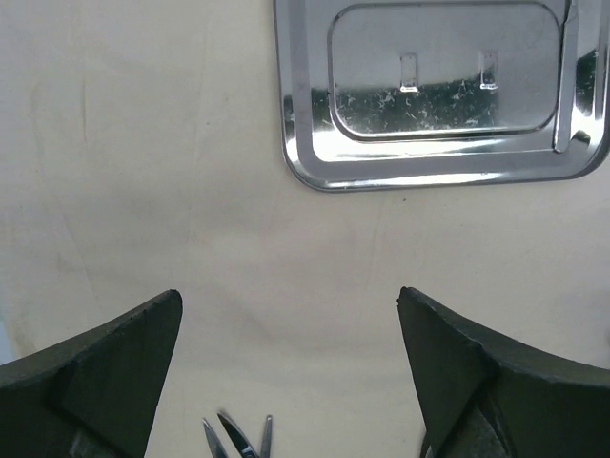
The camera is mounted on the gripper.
Question: does the gripper need to shift left to line up with the slim silver scissor-like instrument at <238, 438>
A. Yes
B. No
Answer: A

